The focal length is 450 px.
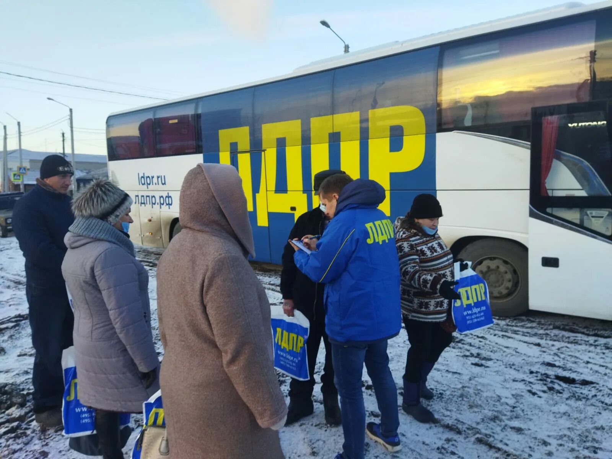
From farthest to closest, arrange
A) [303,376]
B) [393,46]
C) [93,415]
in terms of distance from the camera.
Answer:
1. [393,46]
2. [303,376]
3. [93,415]

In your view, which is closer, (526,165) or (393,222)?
(526,165)

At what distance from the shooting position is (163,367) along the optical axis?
172cm

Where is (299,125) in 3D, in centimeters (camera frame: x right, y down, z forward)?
(-11, -175, 755)

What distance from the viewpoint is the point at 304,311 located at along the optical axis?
11.0ft

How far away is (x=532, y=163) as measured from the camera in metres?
5.37

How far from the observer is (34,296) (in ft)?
10.8

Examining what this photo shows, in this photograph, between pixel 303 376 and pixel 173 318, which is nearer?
pixel 173 318

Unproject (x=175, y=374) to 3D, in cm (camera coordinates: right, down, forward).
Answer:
(-47, 52, 162)

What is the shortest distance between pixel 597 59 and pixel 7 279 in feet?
34.1

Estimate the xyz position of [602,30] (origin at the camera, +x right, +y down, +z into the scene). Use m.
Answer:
(3.23, -2.17, 4.91)

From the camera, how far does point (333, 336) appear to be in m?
2.62

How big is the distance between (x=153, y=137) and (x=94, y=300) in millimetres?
8541

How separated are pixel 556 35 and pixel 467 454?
4.73m

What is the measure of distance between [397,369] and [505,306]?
242 centimetres

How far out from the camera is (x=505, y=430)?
10.5 feet

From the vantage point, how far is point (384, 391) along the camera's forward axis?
2.81 meters

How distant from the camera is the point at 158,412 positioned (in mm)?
1902

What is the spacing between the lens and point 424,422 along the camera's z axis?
330cm

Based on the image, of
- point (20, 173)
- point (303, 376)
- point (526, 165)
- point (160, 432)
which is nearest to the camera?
point (160, 432)

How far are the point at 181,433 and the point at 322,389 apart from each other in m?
1.97

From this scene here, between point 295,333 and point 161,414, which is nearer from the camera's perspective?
point 161,414

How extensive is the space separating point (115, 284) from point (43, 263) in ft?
4.02
